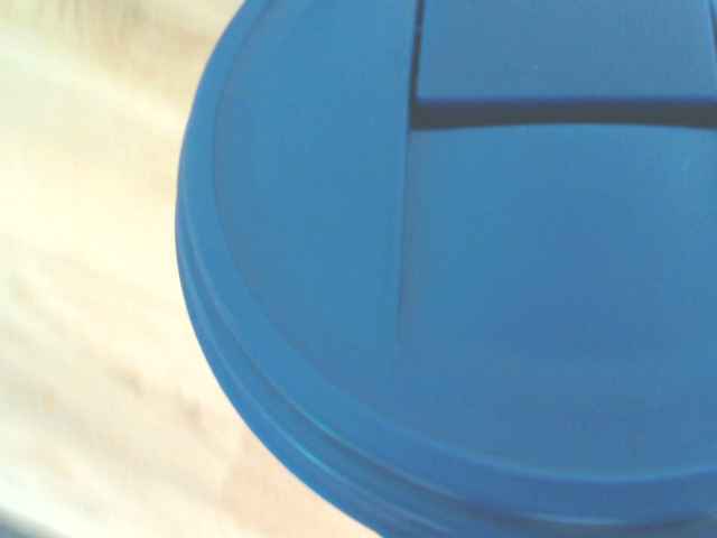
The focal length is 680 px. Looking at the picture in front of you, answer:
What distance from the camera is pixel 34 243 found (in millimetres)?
425

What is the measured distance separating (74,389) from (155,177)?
0.452 feet

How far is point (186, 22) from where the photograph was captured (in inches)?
16.88

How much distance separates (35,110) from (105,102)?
0.045 m

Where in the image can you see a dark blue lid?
(448, 280)

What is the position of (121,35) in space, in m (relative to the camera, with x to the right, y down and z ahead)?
(-0.150, -0.143, 0.431)

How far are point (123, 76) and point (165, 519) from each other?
10.63 inches

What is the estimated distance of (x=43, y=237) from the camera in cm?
42.5

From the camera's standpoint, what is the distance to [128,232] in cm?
41.8

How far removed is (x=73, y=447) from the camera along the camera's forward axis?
413mm

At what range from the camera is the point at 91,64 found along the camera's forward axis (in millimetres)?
431

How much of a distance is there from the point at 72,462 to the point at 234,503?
0.104 meters

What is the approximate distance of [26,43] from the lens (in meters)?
0.433

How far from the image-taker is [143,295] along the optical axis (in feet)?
1.354

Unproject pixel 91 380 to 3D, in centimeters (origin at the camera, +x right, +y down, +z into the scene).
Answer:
(-16.3, 7.1, 41.5)
